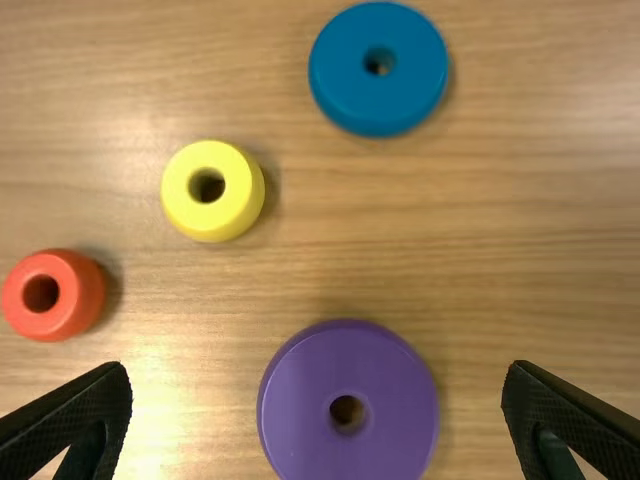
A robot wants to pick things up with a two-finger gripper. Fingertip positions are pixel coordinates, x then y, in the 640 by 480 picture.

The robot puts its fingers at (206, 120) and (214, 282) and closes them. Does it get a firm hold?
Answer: Yes

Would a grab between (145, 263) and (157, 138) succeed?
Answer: No

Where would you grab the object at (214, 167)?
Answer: [[171, 249], [268, 145]]

